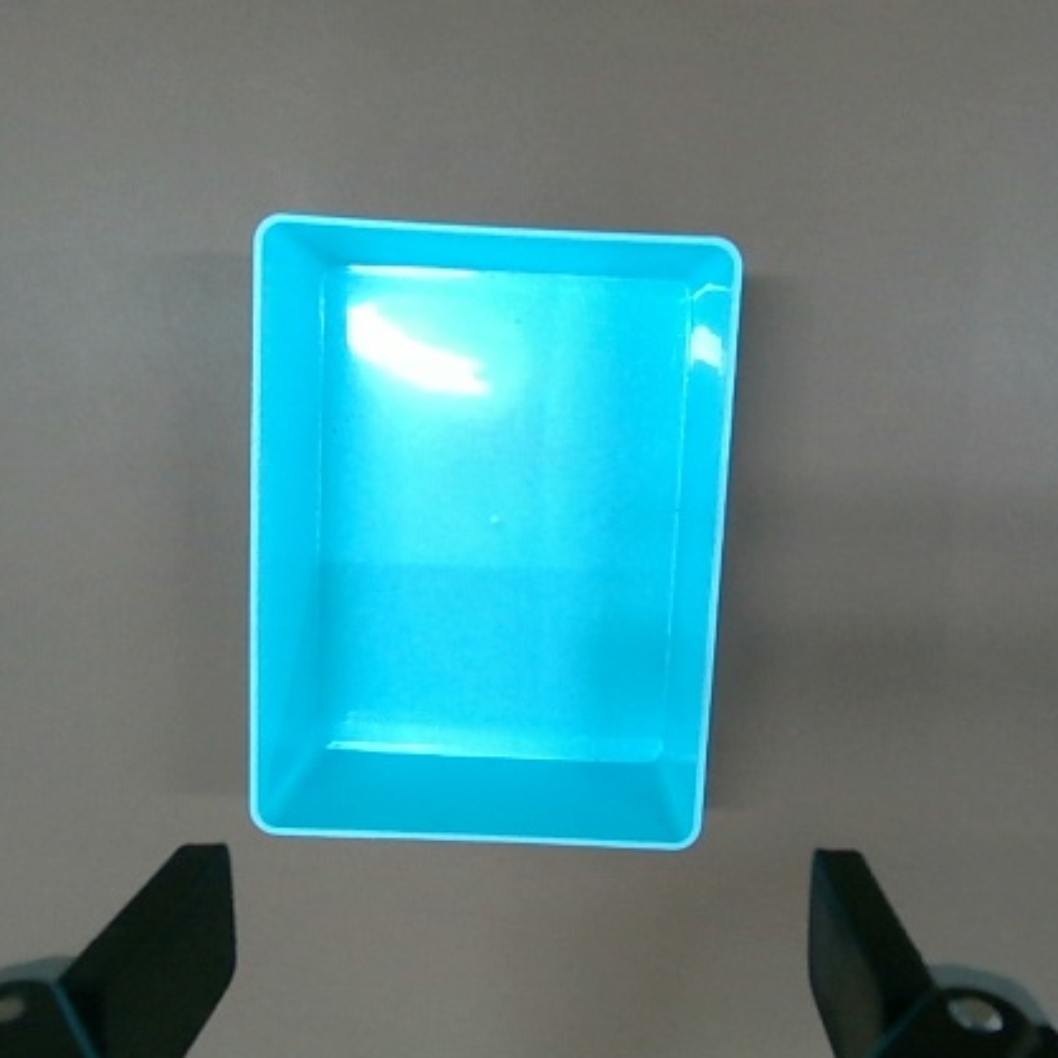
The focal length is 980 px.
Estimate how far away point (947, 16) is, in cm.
57.0
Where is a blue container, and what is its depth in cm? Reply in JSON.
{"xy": [492, 408], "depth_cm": 59.6}
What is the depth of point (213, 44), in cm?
56.0
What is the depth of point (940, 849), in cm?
64.2
